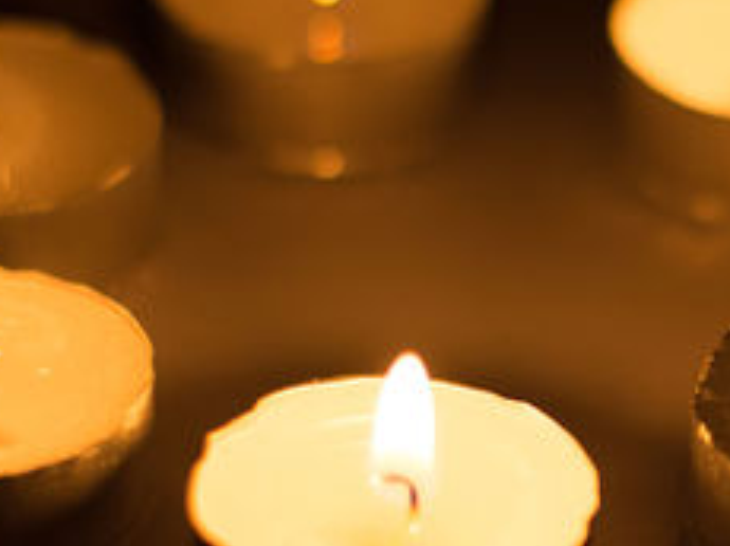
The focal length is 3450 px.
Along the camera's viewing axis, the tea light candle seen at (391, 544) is 33 centimeters out.
